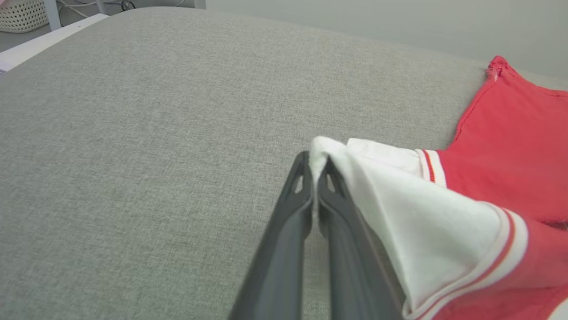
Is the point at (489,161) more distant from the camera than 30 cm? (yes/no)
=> no
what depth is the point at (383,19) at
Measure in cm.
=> Roughly 56.9 cm.
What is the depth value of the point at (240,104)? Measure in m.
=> That's 0.228 m.
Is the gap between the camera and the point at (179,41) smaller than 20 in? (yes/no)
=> yes
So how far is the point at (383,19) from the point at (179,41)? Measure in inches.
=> About 18.9 in apart.
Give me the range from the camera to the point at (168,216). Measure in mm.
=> Around 164 mm.
